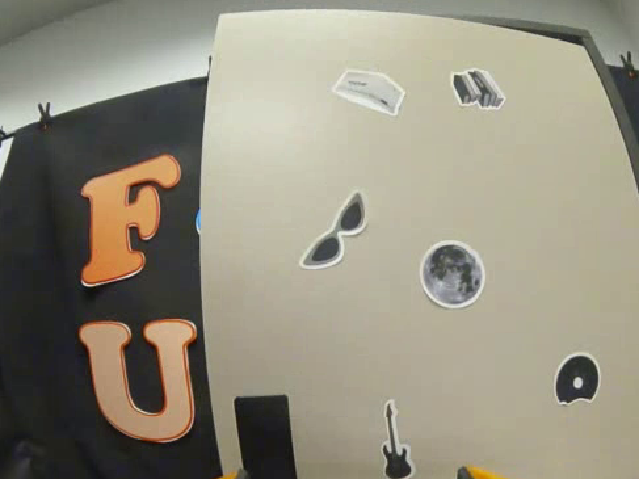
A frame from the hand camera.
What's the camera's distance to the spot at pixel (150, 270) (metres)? Looks like 0.819 m.
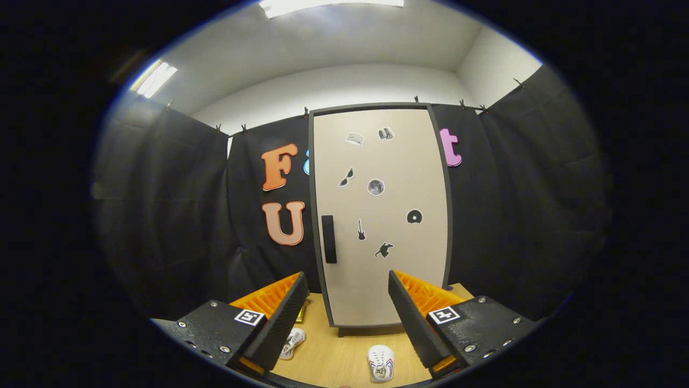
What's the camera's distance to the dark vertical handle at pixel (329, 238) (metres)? Looks like 0.441 m.
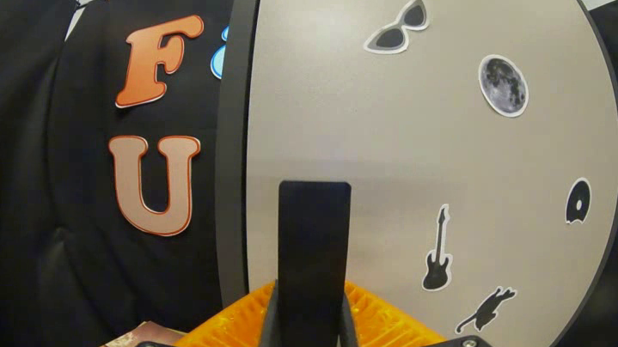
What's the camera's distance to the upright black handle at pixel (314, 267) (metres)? Looks like 0.119 m.
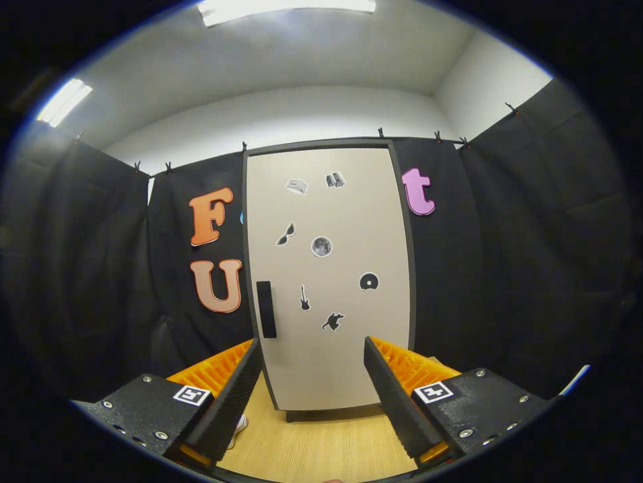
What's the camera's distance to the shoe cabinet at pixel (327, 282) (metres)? Looks like 0.348 m.
